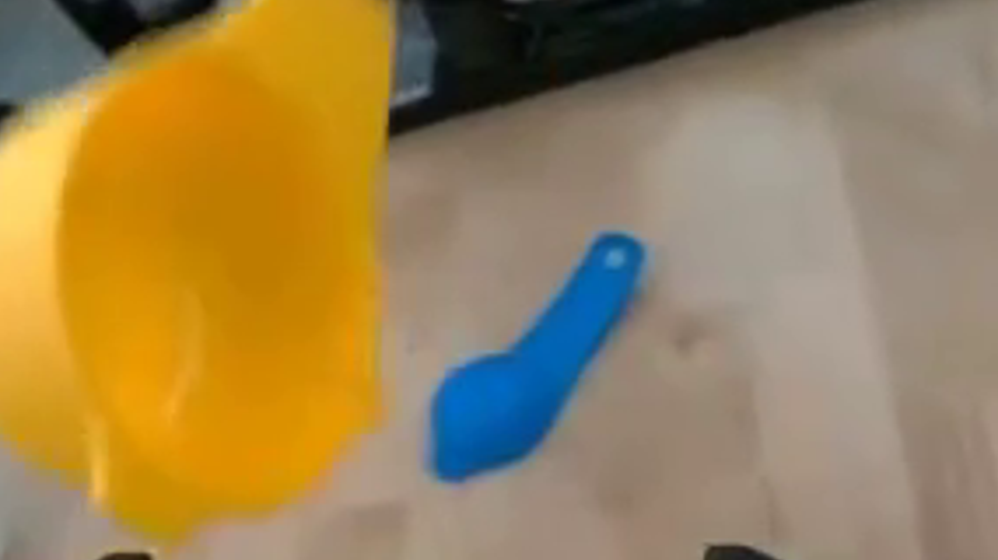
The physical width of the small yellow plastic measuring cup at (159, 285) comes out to 6.8 centimeters.
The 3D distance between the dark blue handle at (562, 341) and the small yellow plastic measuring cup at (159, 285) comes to 33.5 centimeters.
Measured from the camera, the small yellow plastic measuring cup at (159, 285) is 17.1 centimeters away.
